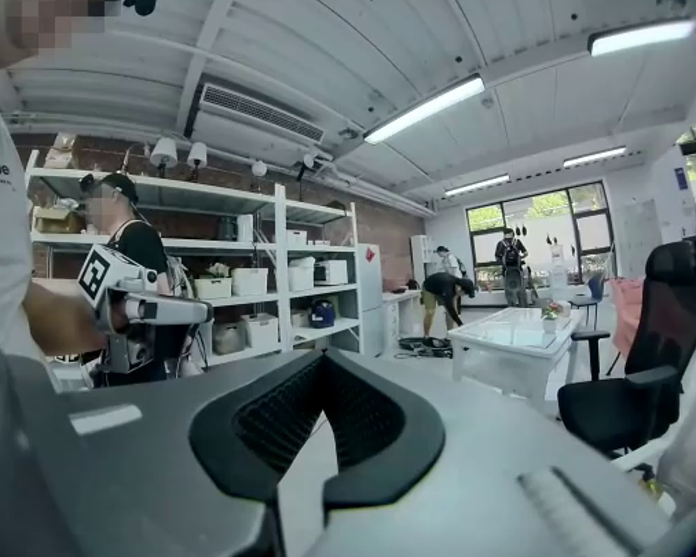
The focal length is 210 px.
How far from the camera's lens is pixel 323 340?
2.82 metres

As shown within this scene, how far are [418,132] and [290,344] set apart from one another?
2.94 metres

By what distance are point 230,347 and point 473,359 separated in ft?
5.68

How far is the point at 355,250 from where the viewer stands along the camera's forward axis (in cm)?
245.2

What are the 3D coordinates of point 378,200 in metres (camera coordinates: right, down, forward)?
(0.621, -1.502, 3.824)

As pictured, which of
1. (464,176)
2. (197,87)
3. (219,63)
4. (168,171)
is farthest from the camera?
(464,176)

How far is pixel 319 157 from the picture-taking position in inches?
94.42

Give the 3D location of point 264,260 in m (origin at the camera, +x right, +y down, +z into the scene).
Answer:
(-0.937, -0.188, 2.221)

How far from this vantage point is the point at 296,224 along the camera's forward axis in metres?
2.61

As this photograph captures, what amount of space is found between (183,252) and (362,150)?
2655 millimetres

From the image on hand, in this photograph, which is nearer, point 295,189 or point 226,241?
point 226,241

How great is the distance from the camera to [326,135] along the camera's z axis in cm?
225.4

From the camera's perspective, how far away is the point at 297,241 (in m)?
1.96

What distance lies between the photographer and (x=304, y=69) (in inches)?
47.79

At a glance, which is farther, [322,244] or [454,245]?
[454,245]

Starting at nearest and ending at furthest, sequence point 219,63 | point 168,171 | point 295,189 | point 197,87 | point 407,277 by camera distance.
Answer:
point 219,63 → point 197,87 → point 168,171 → point 295,189 → point 407,277

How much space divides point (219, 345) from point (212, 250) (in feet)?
2.84

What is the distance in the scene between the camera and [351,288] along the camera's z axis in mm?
2388

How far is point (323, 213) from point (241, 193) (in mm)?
970

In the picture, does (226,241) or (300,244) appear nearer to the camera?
(226,241)

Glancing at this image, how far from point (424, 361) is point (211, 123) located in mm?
3543

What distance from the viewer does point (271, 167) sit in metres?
2.27

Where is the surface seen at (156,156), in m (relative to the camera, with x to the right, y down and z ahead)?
(-1.410, -0.858, 0.984)
